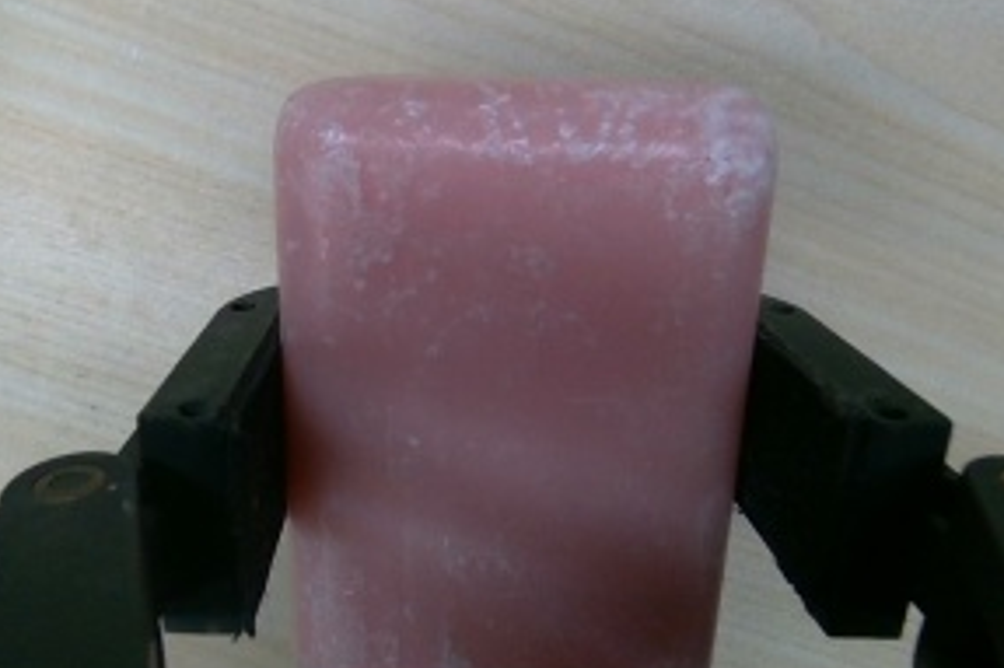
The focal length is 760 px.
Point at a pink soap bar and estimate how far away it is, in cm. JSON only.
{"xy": [522, 222], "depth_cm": 6.5}
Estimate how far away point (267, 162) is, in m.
0.124
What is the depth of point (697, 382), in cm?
6.9
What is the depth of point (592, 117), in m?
0.064
